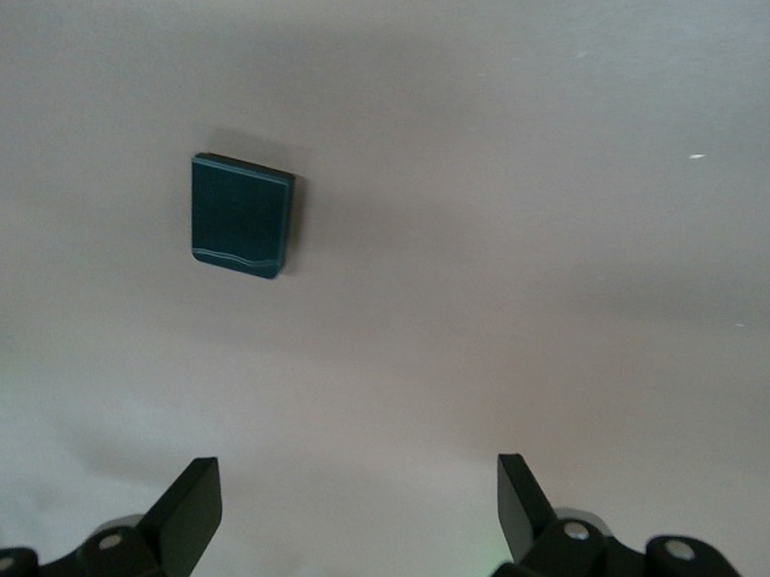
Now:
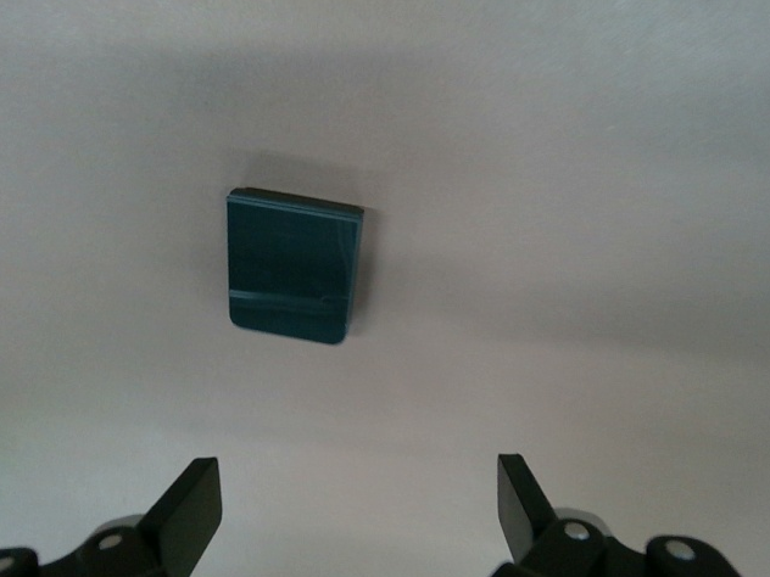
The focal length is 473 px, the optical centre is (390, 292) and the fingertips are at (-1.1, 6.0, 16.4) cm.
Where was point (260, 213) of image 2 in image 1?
[217, 173]
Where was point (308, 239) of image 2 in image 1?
[252, 196]
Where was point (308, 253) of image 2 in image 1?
[252, 206]
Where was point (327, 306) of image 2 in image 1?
[264, 250]
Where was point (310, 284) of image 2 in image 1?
[252, 232]
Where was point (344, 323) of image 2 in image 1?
[277, 264]
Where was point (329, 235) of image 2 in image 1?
[268, 194]
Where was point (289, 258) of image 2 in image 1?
[237, 210]
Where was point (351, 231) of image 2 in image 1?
[283, 192]
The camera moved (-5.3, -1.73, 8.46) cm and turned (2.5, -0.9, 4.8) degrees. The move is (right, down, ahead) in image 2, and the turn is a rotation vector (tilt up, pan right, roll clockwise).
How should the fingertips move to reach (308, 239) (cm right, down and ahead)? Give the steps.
In image 1: (252, 196)
Lens distortion: small
With the camera's turn undone = (252, 196) rotated by (-2.5, 0.9, -4.8) degrees = (254, 229)
Parallax in x = 254 − 308 = -54 px
Pixels from centre = 254 − 390 = -136 px
Depth = (focal length × move right − pixels from centre × move ahead) / parallax = (473 × (-5.3) − (-136) × 8.46) / (-54) = (-2506.9 − (-1150.56)) / (-54) = -1356.34 / (-54) = 25.1 cm
Right of the camera = (x − centre x) × depth / focal length = (308 − 390) × 25.1 / 473 = -4.4 cm
Down from the camera = (y − centre y) × depth / focal length = (239 − 292) × 25.1 / 473 = -2.8 cm
From the fingertips = (right, down, depth) − fingertips = (-4.4, -2.8, 25.1) − (-1.1, 6.0, 16.4) = (-3.3, -8.8, 8.7) cm
Is that point where the fingertips would close? no
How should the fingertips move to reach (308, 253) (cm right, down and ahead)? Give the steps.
In image 1: (252, 206)
Lens distortion: small
With the camera's turn undone = (252, 206) rotated by (-2.5, 0.9, -4.8) degrees = (255, 239)
Parallax in x = 255 − 308 = -53 px
Pixels from centre = 255 − 390 = -135 px
Depth = (focal length × move right − pixels from centre × move ahead) / parallax = (473 × (-5.3) − (-135) × 8.46) / (-53) = (-2506.9 − (-1142.1)) / (-53) = -1364.8 / (-53) = 25.8 cm
Right of the camera = (x − centre x) × depth / focal length = (308 − 390) × 25.8 / 473 = -4.5 cm
Down from the camera = (y − centre y) × depth / focal length = (253 − 292) × 25.8 / 473 = -2.1 cm
From the fingertips = (right, down, depth) − fingertips = (-4.5, -2.1, 25.8) − (-1.1, 6.0, 16.4) = (-3.4, -8.1, 9.4) cm
Is that point where the fingertips would close? no
